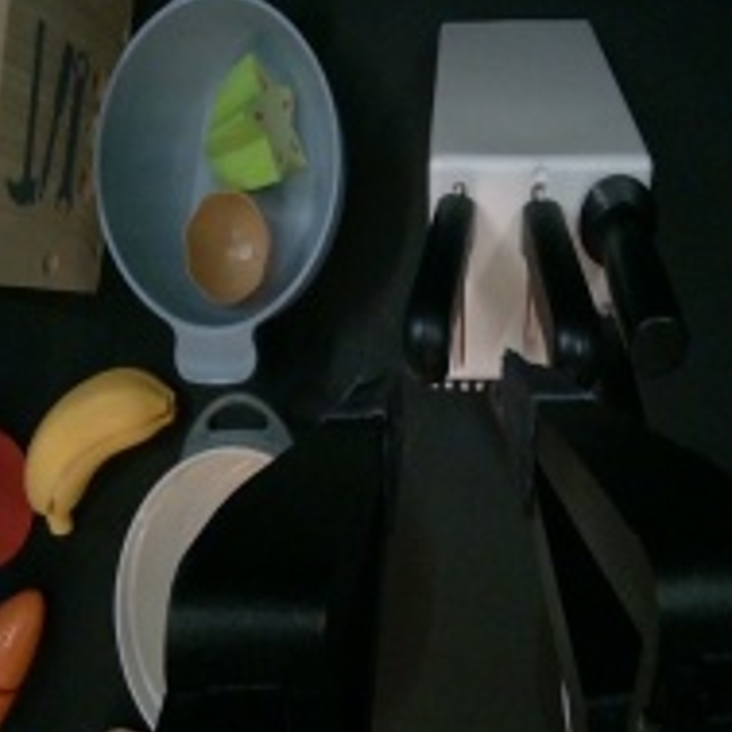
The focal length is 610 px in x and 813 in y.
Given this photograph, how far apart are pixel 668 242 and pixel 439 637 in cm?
20.5

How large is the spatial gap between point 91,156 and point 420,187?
18.1cm

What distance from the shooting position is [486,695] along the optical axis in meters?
0.34

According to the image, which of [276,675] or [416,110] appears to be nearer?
[276,675]

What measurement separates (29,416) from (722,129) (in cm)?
41.4

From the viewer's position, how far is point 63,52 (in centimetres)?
30.8

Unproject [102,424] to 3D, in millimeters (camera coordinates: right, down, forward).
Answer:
(-141, 23, 342)

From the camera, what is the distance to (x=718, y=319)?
309 mm

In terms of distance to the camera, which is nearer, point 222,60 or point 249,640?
point 249,640

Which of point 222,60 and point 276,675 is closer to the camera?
point 276,675

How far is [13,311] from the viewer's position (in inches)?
14.92

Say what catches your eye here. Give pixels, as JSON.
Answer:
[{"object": "holder", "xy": [544, 118]}]

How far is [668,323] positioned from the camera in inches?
5.97

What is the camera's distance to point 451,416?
1.103 ft

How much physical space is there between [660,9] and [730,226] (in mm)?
96

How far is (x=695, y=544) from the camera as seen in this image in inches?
2.84

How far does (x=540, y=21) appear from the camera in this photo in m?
0.30

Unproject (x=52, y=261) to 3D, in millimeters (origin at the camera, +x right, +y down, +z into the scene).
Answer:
(-162, -41, 328)
